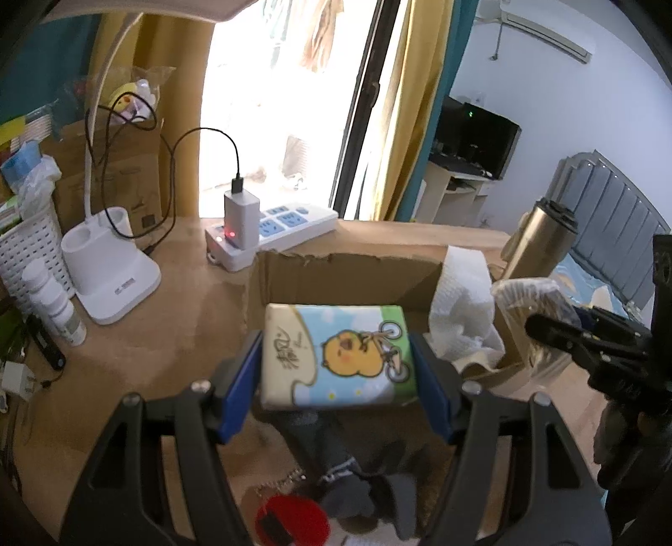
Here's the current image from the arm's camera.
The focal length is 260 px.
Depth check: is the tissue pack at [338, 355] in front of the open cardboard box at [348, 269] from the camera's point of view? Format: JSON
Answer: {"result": true}
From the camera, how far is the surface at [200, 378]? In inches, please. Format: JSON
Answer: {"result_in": 7.1}
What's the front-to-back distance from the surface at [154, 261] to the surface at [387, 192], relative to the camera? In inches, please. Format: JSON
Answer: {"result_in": 27.6}
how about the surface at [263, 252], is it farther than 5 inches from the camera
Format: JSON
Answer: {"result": true}
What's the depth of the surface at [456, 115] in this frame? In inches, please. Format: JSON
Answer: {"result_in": 52.8}
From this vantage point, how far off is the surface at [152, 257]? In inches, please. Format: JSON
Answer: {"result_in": 10.6}
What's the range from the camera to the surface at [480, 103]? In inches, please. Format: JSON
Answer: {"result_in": 55.8}
